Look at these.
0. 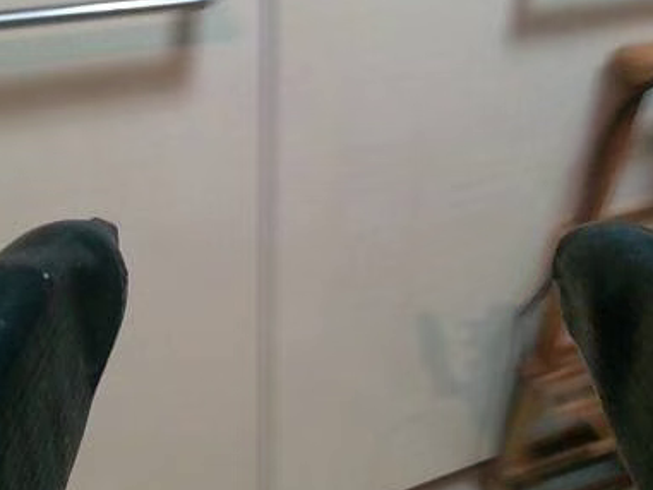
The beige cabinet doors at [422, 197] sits 0.56m from the camera.
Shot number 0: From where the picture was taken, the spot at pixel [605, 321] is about 0.09m away.
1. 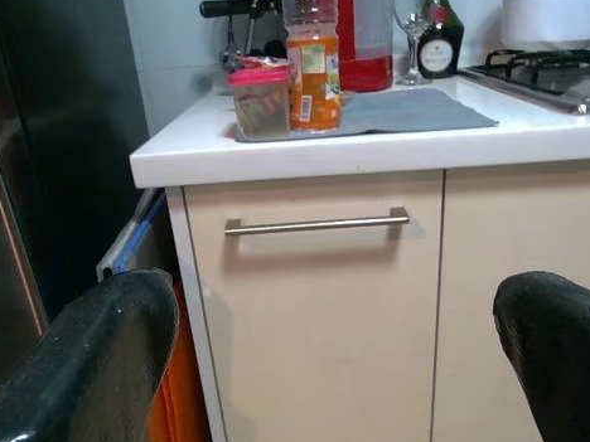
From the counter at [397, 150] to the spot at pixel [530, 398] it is 0.47m.
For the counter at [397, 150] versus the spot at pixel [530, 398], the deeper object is the counter at [397, 150].
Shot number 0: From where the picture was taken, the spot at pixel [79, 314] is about 0.08m away.
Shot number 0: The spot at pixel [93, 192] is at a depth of 0.44m.
